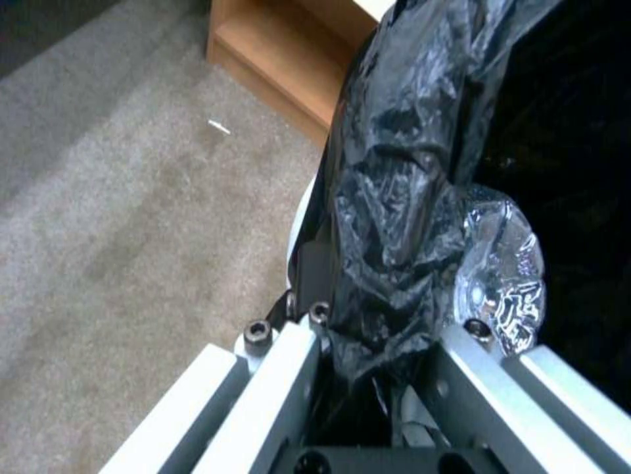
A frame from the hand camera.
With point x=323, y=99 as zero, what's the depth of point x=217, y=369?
-69.6cm
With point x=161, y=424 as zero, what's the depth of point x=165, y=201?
52.5cm
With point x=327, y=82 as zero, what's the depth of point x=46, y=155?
-26.4cm
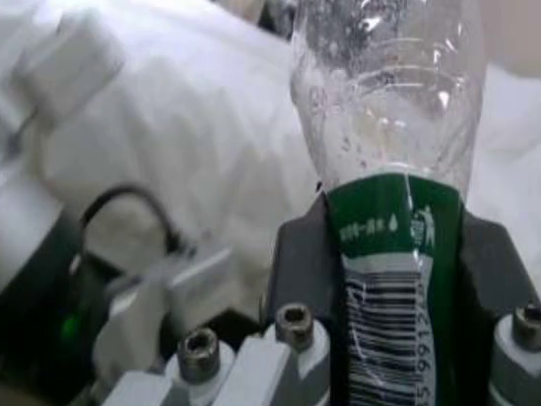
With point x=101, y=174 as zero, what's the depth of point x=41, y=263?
-38.7cm
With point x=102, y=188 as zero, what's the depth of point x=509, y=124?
83.4cm
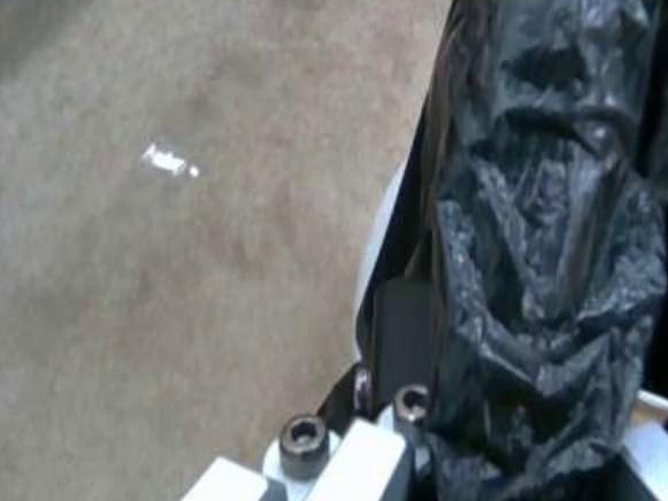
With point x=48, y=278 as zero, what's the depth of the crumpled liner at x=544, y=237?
-44.9cm
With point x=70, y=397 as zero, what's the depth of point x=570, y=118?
-42.1cm
